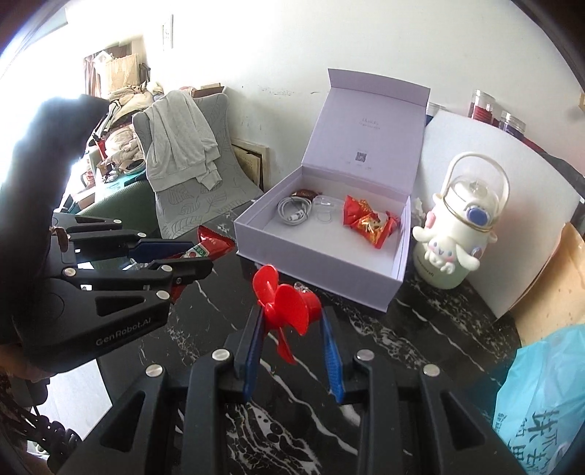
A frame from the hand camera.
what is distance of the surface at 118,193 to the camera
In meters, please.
0.763 m
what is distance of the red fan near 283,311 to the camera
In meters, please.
0.106 m
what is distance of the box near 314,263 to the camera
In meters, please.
0.268 m
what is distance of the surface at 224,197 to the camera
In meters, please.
0.927 m
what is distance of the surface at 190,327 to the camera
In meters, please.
0.241 m
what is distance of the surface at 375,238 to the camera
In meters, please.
0.324 m
